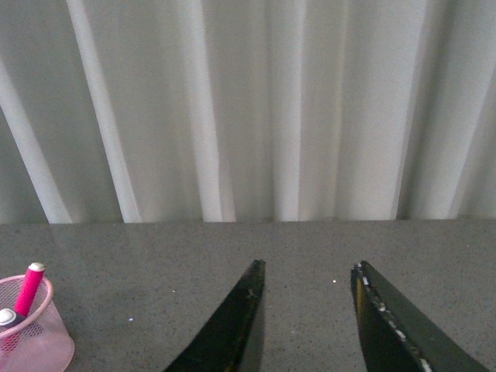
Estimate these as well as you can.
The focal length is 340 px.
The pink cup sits 33.1 centimetres from the camera.
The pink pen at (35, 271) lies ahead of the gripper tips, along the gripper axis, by 15.9 centimetres.
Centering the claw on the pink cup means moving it 24.5 centimetres to the left and 21.9 centimetres down.
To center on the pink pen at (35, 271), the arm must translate left.
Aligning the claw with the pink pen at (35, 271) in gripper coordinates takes 23.0 centimetres to the left and 15.0 centimetres down.
